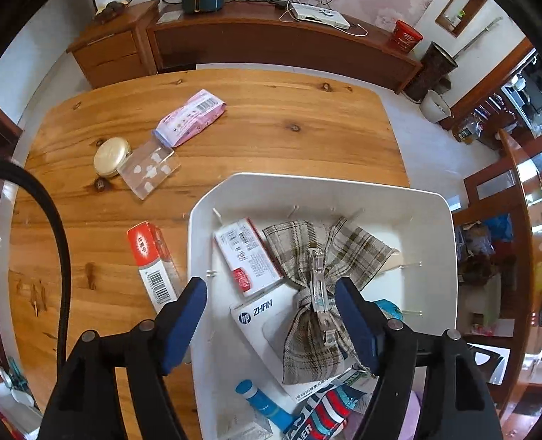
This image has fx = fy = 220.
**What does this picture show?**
A dark gripper is positioned over a white bin of assorted small items on a wooden table, with more small items beside the bin and a room in the background.

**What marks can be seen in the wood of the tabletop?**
The wood has dark knots and grain lines.

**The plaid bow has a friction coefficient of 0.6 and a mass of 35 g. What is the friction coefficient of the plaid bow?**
0.6

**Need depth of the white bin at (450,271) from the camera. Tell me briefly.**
Close to 16.7 cm.

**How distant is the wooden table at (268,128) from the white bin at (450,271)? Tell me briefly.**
Estimated: 27.2 cm.

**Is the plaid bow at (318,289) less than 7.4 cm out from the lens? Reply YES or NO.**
NO.

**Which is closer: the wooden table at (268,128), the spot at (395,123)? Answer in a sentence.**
The wooden table at (268,128) is closer to the camera.

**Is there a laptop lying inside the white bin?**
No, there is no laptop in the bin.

